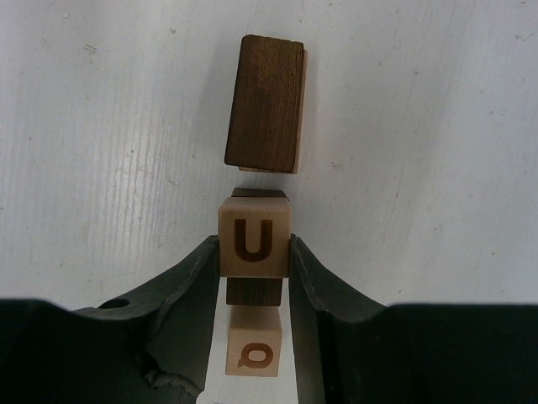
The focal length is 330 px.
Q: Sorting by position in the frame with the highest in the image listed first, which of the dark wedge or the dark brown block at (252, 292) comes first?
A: the dark wedge
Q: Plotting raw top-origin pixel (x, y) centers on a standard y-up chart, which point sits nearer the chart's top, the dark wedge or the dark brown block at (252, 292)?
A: the dark brown block
